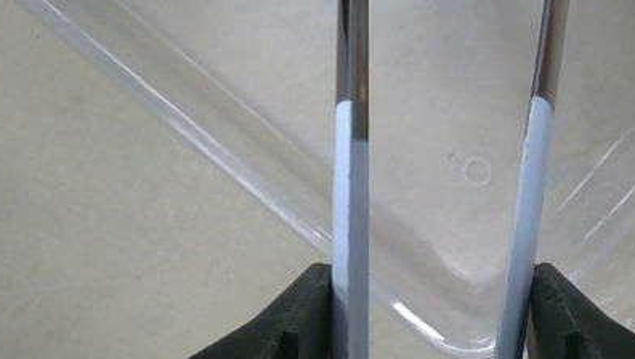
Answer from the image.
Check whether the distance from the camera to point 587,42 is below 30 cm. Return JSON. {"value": true}
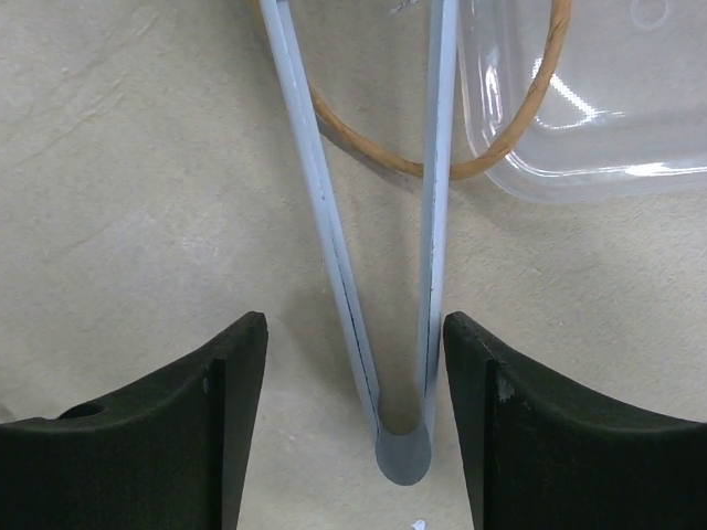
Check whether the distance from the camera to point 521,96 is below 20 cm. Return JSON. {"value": true}
